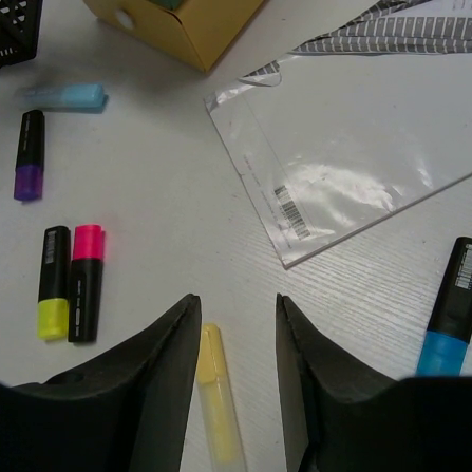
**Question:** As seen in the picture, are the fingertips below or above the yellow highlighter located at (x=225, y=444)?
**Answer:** Above.

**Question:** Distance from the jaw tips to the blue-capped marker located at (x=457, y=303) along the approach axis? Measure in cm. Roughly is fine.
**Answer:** Approx. 7 cm.

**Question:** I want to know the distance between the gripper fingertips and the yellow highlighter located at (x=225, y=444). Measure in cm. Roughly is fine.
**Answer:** Approx. 19 cm.

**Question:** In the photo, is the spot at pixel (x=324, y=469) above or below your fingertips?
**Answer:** Below.

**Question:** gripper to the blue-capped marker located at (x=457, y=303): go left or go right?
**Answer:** Right.

